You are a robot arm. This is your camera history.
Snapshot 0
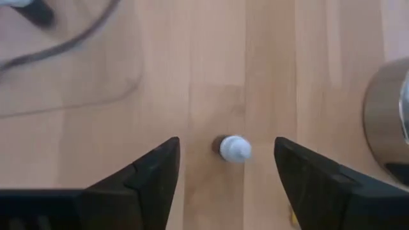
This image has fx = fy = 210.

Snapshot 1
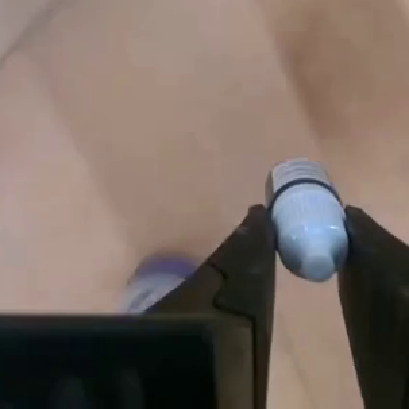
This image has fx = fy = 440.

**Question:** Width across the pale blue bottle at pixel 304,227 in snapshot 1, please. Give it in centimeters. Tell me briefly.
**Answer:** roughly 1.6 cm

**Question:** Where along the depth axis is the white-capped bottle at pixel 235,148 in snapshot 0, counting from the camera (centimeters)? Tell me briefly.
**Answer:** Roughly 14.8 cm.

